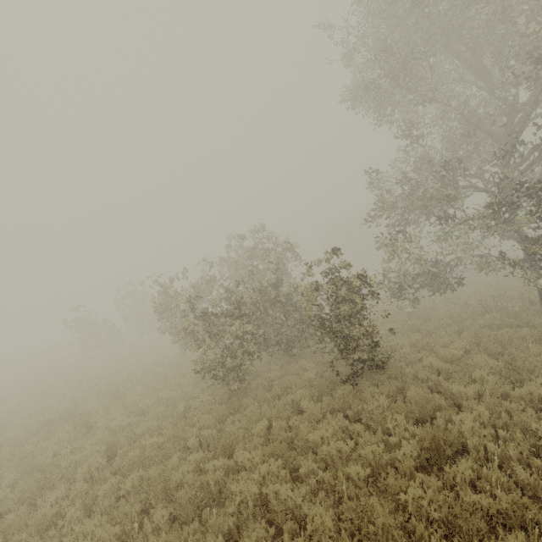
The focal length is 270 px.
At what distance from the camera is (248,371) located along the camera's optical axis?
9.62 meters

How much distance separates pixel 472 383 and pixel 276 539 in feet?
21.7

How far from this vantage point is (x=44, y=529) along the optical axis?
5.56 metres

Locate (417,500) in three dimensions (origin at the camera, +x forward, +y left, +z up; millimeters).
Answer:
(4156, -2253, -3513)

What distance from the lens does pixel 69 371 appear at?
23.1 meters

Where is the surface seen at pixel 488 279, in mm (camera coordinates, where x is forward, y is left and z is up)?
(22625, -18135, -672)

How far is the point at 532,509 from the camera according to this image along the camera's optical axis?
377 cm

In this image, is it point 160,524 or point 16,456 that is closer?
point 160,524

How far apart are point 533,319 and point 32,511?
1691 cm

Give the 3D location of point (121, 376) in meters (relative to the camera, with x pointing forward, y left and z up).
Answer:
(16.12, 8.89, -6.27)

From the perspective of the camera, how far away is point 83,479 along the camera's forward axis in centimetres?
654

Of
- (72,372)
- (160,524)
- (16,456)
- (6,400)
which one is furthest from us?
(72,372)

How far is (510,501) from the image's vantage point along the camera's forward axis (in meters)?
3.72

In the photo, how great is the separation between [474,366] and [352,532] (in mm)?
5860

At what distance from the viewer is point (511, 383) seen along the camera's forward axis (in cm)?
734

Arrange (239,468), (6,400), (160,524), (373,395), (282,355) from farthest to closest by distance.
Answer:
(6,400) > (282,355) > (373,395) > (239,468) > (160,524)

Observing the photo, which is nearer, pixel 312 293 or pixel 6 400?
pixel 312 293

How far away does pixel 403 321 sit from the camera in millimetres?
15695

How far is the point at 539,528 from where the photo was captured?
147 inches

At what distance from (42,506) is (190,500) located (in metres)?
3.70

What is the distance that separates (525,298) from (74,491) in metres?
18.7

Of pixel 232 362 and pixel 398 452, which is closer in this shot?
pixel 398 452

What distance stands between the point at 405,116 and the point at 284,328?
12.1 m
